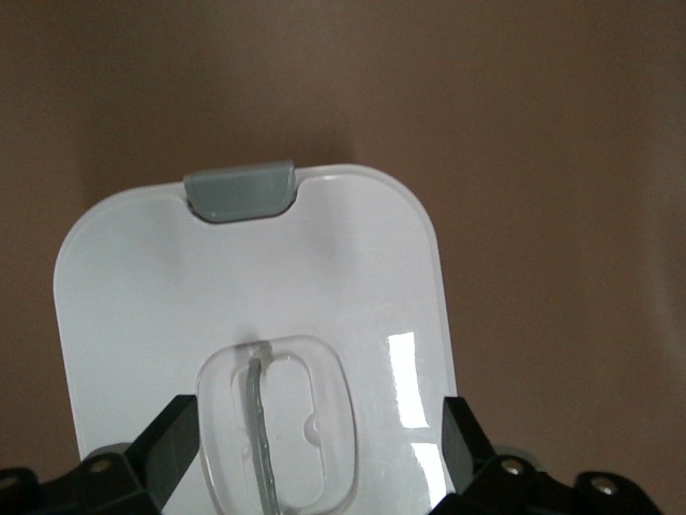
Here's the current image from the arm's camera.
Prompt: my fingertips and the white lid at 323,269, less than 5cm apart? Yes or no?
Response: no

